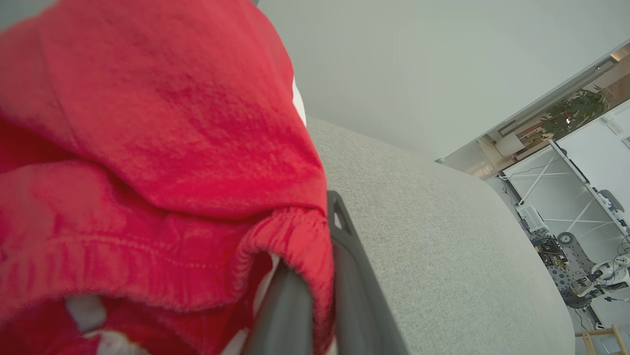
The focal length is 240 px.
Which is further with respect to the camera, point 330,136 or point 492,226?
point 492,226

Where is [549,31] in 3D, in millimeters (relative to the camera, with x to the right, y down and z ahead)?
(613, -380, 588)

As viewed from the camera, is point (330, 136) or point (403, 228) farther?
point (330, 136)

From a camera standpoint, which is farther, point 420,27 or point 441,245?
point 420,27

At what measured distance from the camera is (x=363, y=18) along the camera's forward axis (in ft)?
1.528

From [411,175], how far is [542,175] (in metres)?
3.441

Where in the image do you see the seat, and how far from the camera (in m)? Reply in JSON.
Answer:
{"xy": [418, 246], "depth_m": 0.262}

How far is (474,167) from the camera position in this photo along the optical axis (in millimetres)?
2683

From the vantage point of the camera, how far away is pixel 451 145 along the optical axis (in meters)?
0.974

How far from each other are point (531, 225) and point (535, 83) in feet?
7.915

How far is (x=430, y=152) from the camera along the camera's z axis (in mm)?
984

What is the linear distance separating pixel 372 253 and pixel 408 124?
0.682 m

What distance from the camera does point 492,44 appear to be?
0.588 metres

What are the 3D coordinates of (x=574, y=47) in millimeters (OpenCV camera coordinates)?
(763, -382, 656)

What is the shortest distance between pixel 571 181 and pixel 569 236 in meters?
0.867

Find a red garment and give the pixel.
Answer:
(148,148)

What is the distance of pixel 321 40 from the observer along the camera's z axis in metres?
0.485

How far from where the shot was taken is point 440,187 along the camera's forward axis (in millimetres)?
426

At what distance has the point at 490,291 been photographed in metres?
0.312
